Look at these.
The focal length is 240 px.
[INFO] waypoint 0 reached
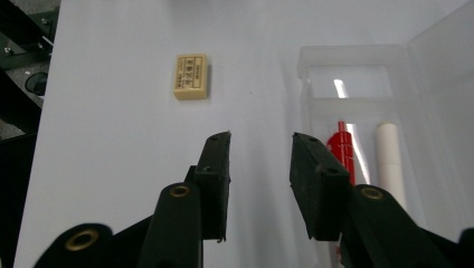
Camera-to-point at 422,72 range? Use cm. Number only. 16.8
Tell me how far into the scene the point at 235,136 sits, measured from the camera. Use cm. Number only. 17.0
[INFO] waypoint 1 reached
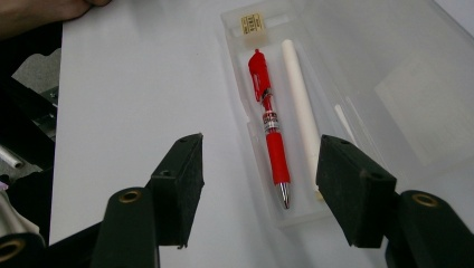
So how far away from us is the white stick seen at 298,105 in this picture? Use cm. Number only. 18.9
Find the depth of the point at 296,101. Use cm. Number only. 19.2
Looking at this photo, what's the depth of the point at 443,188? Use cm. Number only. 15.1
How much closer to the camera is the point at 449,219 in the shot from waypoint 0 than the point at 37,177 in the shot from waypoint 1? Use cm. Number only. 22.6
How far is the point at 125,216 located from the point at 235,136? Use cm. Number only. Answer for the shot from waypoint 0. 8.8
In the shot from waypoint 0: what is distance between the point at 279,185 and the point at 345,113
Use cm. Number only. 7.1
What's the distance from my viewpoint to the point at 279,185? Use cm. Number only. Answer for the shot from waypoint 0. 15.5
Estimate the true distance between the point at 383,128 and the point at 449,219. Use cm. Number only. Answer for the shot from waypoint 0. 6.4
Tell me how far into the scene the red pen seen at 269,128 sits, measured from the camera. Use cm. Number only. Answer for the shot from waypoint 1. 18.1
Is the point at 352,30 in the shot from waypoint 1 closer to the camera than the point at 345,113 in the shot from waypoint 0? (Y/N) N.
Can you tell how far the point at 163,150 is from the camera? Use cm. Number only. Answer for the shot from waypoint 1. 20.6
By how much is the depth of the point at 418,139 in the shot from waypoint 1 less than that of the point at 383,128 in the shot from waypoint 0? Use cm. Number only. 2.2
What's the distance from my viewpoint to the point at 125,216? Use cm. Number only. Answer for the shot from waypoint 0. 15.4
